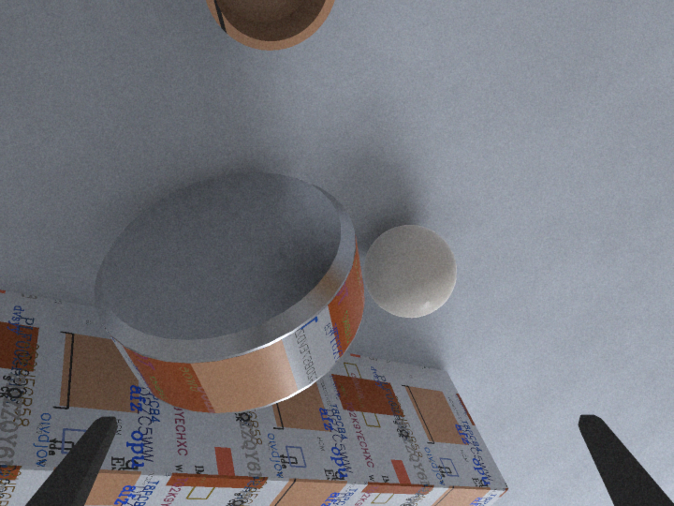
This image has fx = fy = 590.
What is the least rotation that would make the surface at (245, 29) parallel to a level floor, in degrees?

84 deg

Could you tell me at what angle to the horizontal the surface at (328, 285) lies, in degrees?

59 deg

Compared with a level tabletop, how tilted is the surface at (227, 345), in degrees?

45 deg

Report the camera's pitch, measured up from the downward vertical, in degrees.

43 deg

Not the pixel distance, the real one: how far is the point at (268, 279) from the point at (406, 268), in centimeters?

7.8 centimetres

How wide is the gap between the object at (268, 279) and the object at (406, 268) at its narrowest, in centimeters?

2.3 centimetres

